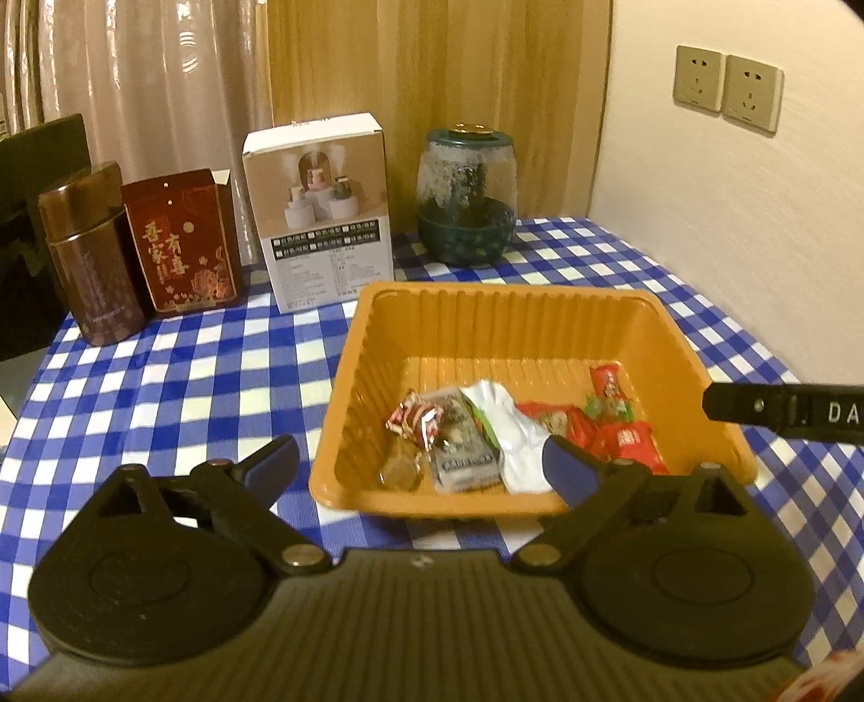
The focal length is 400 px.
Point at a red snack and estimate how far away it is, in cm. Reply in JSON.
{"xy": [415, 420], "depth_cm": 26.6}
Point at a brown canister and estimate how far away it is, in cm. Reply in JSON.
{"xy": [88, 235], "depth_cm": 30.4}
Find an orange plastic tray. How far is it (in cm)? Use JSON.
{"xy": [535, 339], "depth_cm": 35.7}
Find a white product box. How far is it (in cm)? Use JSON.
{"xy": [316, 179], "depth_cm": 34.9}
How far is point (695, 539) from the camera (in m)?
0.054
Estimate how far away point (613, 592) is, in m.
0.047
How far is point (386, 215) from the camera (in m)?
0.395
